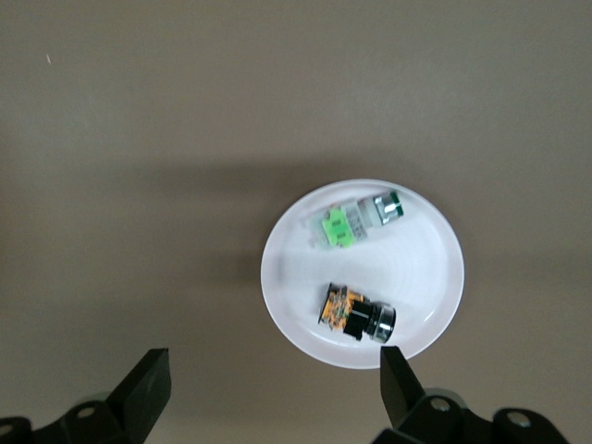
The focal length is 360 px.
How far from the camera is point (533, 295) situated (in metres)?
0.332

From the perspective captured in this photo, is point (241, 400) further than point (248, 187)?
Yes

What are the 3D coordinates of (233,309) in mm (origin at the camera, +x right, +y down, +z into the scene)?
(-67, 89, 369)

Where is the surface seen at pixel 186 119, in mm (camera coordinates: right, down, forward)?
(-103, -96, 329)

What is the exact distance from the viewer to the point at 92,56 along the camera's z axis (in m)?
0.324

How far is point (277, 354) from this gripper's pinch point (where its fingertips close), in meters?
0.226

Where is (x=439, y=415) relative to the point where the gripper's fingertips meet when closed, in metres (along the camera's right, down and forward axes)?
(0.050, -0.006, -0.065)

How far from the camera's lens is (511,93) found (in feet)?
0.970

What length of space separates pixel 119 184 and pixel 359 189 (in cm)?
23.2

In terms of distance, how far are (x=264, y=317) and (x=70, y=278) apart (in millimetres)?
212

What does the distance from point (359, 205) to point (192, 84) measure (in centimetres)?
18.4

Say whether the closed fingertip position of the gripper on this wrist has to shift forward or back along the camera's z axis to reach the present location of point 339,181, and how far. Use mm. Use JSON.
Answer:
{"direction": "forward", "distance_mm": 164}

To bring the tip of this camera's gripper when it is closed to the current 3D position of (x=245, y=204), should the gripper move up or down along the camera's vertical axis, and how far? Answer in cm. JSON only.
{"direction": "up", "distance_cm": 7.7}

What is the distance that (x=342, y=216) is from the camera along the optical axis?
11.96 inches

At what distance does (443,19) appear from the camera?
28.8 centimetres

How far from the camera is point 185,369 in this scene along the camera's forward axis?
1.283 ft

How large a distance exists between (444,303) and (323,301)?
0.372ft

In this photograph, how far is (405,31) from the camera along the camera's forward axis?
0.293 metres

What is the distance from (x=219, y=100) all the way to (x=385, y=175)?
0.537 ft

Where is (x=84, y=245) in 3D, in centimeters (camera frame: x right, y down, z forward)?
(-22.2, 2.3, 36.9)

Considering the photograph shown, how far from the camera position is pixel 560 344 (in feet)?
1.115

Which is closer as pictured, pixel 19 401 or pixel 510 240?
pixel 510 240

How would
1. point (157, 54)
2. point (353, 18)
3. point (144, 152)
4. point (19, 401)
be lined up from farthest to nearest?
point (19, 401) → point (144, 152) → point (157, 54) → point (353, 18)

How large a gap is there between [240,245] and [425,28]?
251 millimetres

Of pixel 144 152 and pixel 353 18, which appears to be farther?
pixel 144 152

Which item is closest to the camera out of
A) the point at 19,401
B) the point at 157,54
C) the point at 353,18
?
the point at 353,18

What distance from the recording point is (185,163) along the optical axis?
338 millimetres
